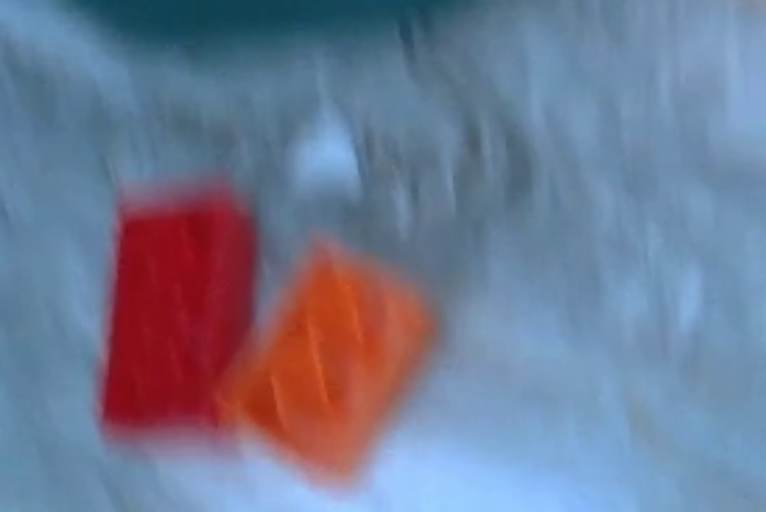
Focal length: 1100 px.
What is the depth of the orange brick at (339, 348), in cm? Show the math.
True size: about 4.9 cm
Edge pixels: (276, 450), (387, 272)
Apparent size = sqrt((387 - 276)^2 + (450 - 272)^2) = 210 px
Distance = focal length * true size / apparent size = 1100 * 4.9 / 210 = 25.7 cm
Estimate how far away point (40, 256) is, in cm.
32.5
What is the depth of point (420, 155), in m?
0.285
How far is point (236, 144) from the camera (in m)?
0.308
